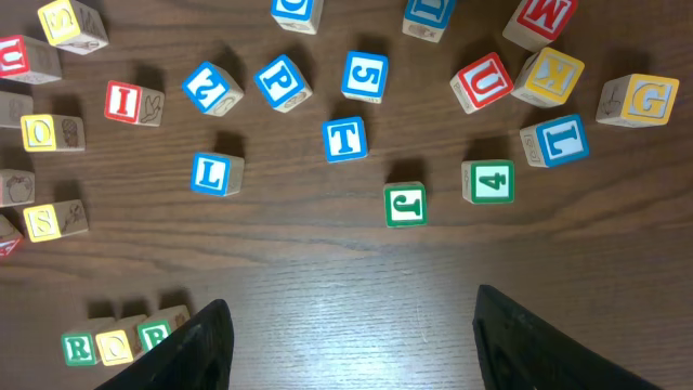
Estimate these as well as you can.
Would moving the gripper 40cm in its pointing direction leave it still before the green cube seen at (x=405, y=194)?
no
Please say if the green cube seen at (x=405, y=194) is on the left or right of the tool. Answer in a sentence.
To reach the green cube seen at (x=405, y=194), the hand has to go right.
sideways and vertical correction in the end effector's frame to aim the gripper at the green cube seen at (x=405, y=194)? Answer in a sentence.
The alignment correction needed for the green cube seen at (x=405, y=194) in the tool frame is 4.5cm right and 3.7cm down.
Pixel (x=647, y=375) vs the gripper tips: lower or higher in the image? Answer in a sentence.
In the image, pixel (x=647, y=375) appears lower than the gripper tips.
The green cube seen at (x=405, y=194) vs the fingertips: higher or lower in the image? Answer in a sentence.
In the image, the green cube seen at (x=405, y=194) appears higher than the fingertips.
